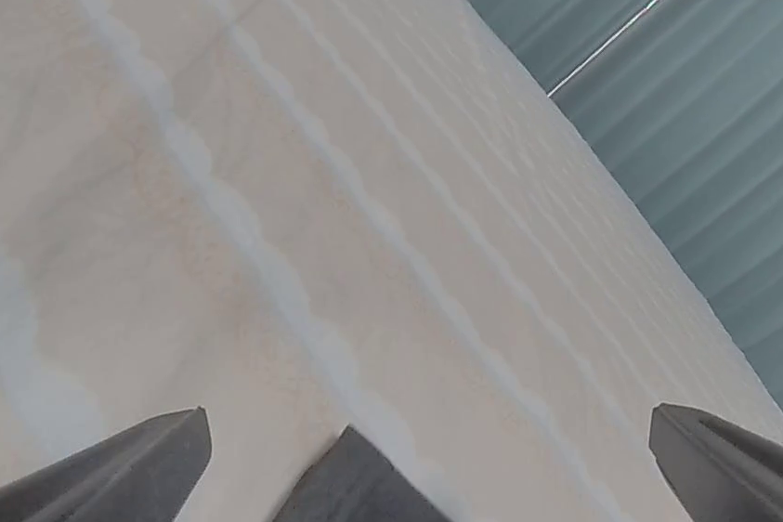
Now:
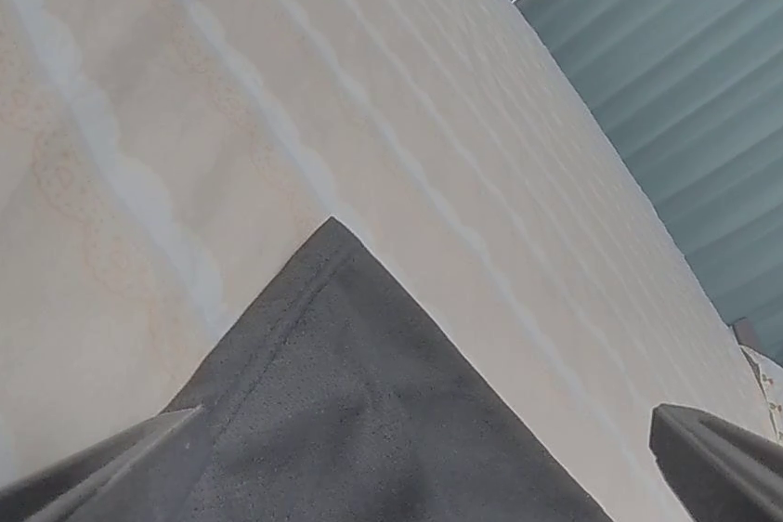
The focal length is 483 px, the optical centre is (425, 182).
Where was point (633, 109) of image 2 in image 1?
[680, 198]
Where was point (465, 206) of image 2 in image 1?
[524, 361]
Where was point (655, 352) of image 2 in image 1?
hidden
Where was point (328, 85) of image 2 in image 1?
[350, 223]
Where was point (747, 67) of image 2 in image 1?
out of view
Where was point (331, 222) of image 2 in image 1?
[349, 434]
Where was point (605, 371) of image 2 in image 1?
out of view
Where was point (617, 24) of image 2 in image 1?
[656, 112]
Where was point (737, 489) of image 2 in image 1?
on the gripper
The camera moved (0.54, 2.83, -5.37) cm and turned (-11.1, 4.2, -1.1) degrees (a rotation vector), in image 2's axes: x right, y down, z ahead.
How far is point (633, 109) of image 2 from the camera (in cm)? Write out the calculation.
In image 1: (680, 198)
Lens distortion: too large to triangulate
Depth ~ 138.5 cm
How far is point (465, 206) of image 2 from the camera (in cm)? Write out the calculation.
In image 1: (524, 361)
Lens distortion: too large to triangulate
Depth ~ 29.6 cm
